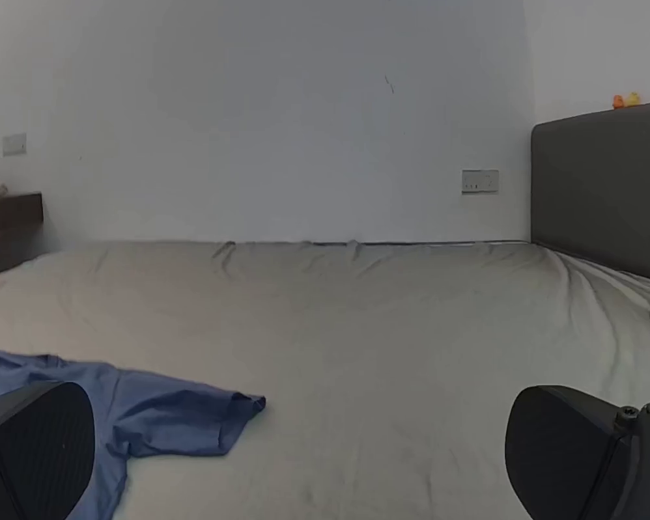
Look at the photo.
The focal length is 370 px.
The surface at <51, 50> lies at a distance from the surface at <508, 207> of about 2.2 m.
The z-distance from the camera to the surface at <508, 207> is 1.5 m.
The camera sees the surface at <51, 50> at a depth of 1.2 m.
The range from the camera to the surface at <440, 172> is 1.4 m.
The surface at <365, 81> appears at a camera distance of 1.3 m.
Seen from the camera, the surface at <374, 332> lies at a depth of 0.7 m.
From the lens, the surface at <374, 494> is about 0.3 m away.
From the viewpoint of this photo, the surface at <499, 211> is 1.5 m away.
